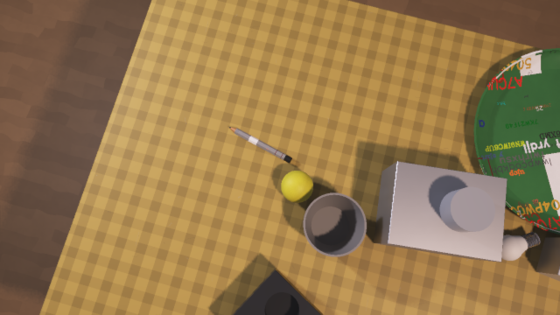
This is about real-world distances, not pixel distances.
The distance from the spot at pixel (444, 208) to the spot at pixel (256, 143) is 9.4 inches.
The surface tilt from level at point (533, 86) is 0°.
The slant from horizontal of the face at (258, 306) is 0°.
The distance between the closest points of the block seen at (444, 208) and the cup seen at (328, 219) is 0.8 inches.
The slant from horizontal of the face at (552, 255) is 90°.
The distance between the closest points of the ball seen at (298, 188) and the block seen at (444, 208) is 3.4 inches.
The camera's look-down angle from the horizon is 79°.
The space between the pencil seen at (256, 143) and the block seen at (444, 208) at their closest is 4.6 inches.
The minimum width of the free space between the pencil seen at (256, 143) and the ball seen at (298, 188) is 0.7 inches.
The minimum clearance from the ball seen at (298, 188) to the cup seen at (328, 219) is 0.5 inches.
